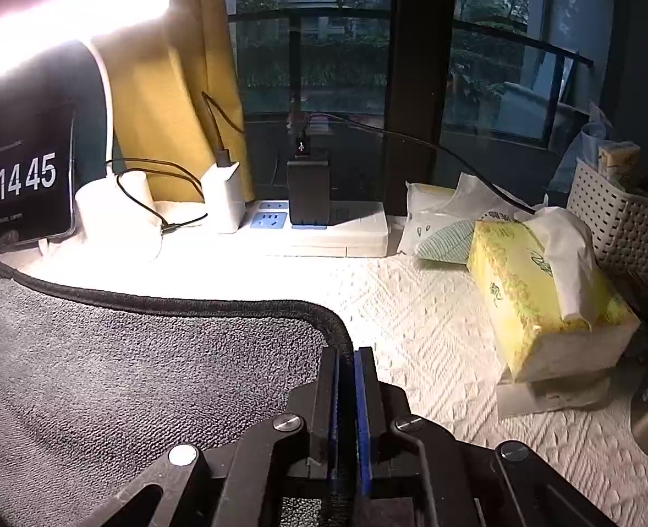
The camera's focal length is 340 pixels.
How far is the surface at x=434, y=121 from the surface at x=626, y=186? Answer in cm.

25.0 centimetres

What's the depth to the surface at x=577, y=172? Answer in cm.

27.6 centimetres

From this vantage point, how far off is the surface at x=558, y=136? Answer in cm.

156.6 centimetres

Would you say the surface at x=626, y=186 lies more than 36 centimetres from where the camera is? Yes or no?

No

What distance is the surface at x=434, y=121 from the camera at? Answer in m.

0.390 metres

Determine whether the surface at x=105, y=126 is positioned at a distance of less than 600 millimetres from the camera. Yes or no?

Yes

